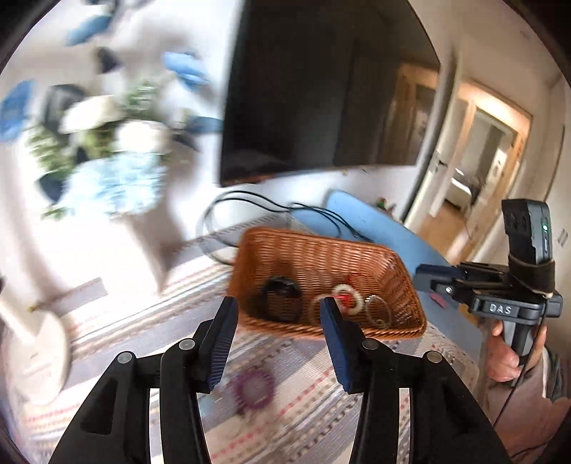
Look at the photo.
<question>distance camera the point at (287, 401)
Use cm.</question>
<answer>21.9 cm</answer>
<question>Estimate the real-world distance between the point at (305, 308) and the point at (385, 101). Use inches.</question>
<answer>19.1 in</answer>
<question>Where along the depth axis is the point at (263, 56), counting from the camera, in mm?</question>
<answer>187 mm</answer>
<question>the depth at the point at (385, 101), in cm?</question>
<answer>39.6 cm</answer>
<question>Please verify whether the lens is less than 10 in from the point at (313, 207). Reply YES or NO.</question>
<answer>NO</answer>
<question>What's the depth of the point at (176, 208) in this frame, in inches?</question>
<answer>13.7 in</answer>
